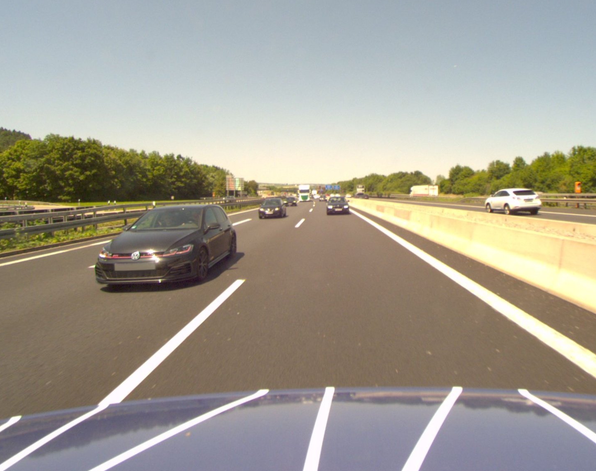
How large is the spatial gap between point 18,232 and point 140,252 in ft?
30.8

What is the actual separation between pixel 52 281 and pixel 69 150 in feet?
246

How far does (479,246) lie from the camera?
26.7 ft

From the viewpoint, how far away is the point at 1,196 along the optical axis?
83678 mm

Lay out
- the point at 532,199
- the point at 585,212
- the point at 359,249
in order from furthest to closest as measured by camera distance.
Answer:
the point at 585,212
the point at 532,199
the point at 359,249

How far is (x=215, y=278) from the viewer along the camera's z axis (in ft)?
26.7

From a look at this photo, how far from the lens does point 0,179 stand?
8078 cm

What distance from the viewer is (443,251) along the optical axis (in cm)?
1005

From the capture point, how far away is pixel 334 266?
8.94 metres

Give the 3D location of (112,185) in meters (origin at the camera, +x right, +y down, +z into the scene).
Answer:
(-36.34, -10.30, 78.11)

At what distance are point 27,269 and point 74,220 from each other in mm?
8196

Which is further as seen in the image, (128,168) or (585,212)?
(128,168)

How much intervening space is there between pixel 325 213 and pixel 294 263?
21894mm

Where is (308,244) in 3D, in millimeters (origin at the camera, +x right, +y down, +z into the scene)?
(447, 268, 12915)

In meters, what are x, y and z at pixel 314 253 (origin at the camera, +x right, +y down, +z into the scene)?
(0.55, 0.49, 10.91)

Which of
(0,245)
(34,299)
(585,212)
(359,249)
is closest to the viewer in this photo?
(34,299)

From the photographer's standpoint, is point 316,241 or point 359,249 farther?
point 316,241

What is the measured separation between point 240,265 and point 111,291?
9.74ft

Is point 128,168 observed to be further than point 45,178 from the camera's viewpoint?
Yes

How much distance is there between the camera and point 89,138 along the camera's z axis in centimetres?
7756

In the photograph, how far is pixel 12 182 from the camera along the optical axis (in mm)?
77583

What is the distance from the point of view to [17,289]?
8.23m

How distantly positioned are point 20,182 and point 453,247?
297ft
